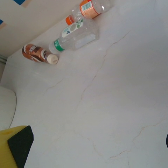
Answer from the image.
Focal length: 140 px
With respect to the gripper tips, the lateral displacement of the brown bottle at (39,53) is 20.2 cm to the left.
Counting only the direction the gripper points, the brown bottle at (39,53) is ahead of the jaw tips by 38.8 cm.
